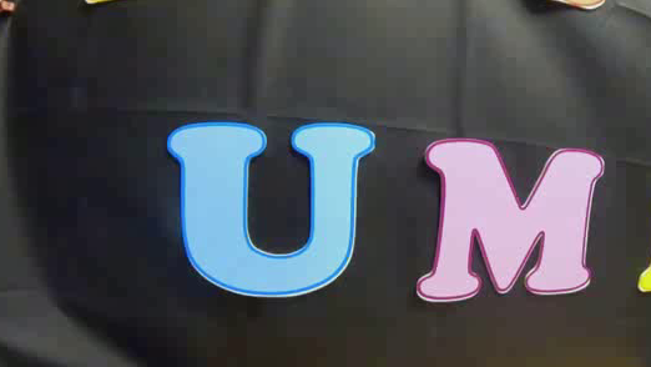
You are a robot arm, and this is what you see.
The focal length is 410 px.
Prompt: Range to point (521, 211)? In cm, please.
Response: 51.4cm

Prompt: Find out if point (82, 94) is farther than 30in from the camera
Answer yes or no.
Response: no

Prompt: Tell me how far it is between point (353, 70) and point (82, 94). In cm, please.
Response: 39.9cm

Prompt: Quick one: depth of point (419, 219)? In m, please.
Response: 0.522m

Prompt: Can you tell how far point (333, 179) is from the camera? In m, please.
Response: 0.510m

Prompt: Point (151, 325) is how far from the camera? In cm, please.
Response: 54.4cm

